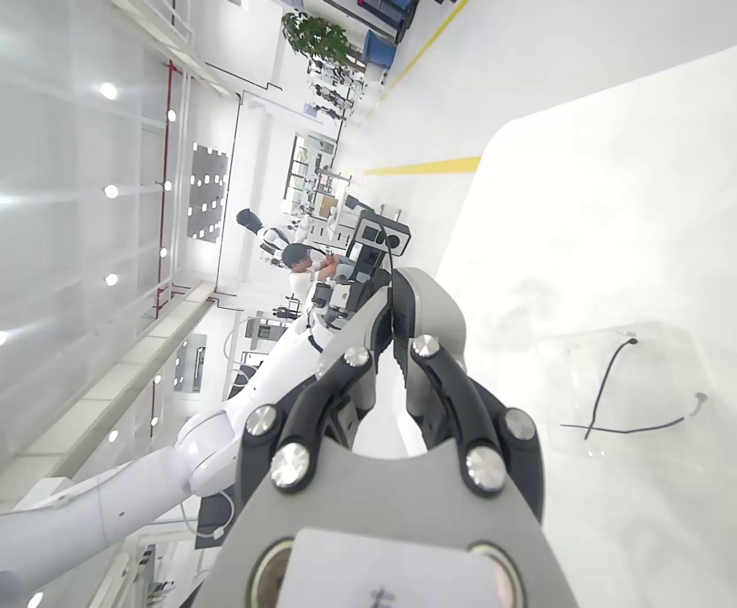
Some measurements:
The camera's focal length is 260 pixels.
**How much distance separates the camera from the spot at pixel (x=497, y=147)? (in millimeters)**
439

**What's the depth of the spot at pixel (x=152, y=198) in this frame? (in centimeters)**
510.2

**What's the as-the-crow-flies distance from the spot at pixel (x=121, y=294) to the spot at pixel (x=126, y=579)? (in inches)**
184.0

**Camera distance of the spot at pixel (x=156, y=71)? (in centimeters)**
454.2

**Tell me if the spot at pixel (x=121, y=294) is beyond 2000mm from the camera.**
yes

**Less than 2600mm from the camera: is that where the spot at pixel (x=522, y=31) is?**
yes

